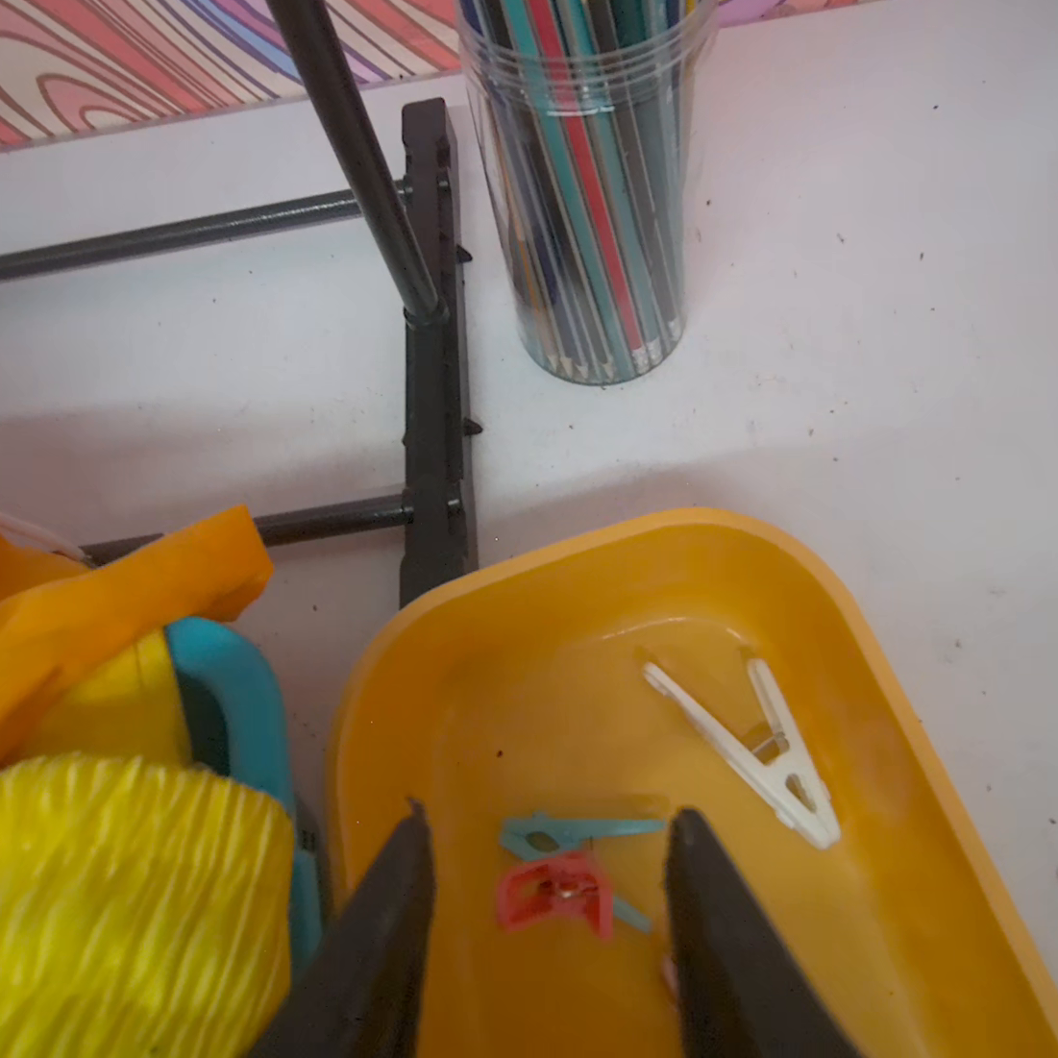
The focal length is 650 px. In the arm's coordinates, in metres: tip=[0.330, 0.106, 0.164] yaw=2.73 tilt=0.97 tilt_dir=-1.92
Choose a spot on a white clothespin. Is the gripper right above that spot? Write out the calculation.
White clothespin: at (785, 794)
Spot straight below the gripper: (597, 855)
Error right in the picture ≈ 0.065 m
Error up in the picture ≈ 0.018 m
Picture right, in the arm's axes = (cos(yaw), sin(yaw)) = (cos(2.73), sin(2.73)) = (-0.916, 0.400)
Picture up, in the arm's axes = (-sin(yaw), cos(yaw)) = (-0.400, -0.916)
Move = error right × picture right + error up × picture up = 0.065 × (-0.916, 0.400) + 0.018 × (-0.400, -0.916) = (-0.067, 0.010) m
New position = tip + move = (0.330, 0.106) + (-0.067, 0.010) = (0.263, 0.116) m
Length of the move = √((-0.067)² + 0.010²) = 0.068 m
Lined up (within 0.02 m)? 0.068 ≥ 0.02, so no
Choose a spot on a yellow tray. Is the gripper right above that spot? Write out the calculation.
Yellow tray: at (665, 528)
Spot straight below the gripper: (597, 855)
Error right in the picture ≈ 0.026 m
Error up in the picture ≈ 0.089 m
Picture right, in the arm's axes = (cos(yaw), sin(yaw)) = (cos(2.73), sin(2.73)) = (-0.916, 0.400)
Picture up, in the arm's axes = (-sin(yaw), cos(yaw)) = (-0.400, -0.916)
Move = error right × picture right + error up × picture up = 0.026 × (-0.916, 0.400) + 0.089 × (-0.400, -0.916) = (-0.059, -0.071) m
New position = tip + move = (0.330, 0.106) + (-0.059, -0.071) = (0.271, 0.035) m
Length of the move = √((-0.059)² + (-0.071)²) = 0.092 m
Lined up (within 0.02 m)? 0.092 ≥ 0.02, so no
